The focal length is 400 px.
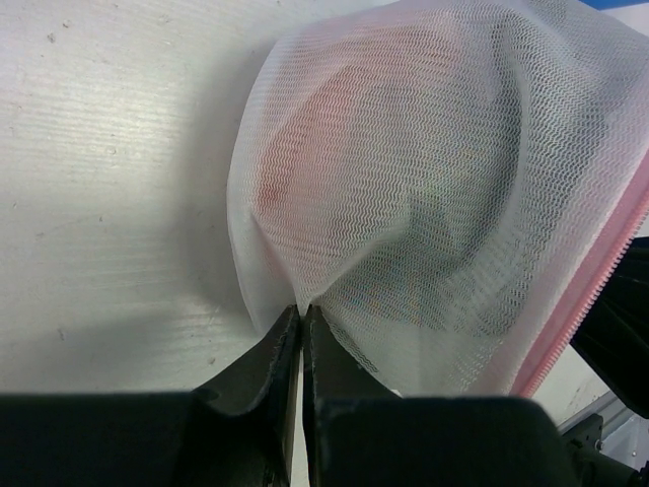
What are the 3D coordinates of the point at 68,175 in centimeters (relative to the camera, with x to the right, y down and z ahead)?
(-9.3, -2.5, 13.8)

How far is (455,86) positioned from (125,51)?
0.119 m

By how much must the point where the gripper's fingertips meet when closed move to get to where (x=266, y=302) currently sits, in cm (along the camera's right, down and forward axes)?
(-1.8, -0.1, 1.4)

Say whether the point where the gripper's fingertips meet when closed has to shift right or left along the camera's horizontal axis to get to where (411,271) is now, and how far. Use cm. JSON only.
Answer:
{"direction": "right", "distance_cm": 3.4}

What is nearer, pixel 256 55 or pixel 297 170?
pixel 297 170

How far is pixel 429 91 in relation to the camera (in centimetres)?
12.7

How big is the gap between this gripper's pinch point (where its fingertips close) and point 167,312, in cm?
6.3

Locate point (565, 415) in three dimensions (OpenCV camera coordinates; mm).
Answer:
(271, 195, 453)

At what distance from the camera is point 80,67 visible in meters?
0.137

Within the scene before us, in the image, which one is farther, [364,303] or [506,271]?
[364,303]

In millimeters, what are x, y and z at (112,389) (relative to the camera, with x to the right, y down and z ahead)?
(-87, 56, 155)

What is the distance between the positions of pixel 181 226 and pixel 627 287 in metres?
0.174

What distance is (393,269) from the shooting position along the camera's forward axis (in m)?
0.132

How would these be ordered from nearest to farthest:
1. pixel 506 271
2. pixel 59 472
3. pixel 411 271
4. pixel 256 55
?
pixel 59 472, pixel 506 271, pixel 411 271, pixel 256 55

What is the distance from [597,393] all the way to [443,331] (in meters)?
0.525

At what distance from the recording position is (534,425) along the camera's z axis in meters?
0.033

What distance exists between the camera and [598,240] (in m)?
0.094

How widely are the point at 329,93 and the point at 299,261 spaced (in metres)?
0.062

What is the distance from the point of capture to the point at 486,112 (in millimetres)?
118

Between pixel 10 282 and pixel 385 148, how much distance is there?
13.4 centimetres

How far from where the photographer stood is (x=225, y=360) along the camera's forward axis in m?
0.184

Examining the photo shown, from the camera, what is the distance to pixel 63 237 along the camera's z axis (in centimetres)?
14.0

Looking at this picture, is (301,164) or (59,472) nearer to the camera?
(59,472)

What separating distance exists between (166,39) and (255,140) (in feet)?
0.173

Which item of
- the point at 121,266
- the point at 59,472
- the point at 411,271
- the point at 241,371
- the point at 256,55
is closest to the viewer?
the point at 59,472

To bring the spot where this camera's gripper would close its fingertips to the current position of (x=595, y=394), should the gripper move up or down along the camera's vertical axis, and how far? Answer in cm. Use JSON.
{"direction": "down", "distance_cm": 16.7}

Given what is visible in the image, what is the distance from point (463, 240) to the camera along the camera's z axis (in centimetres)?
12.0
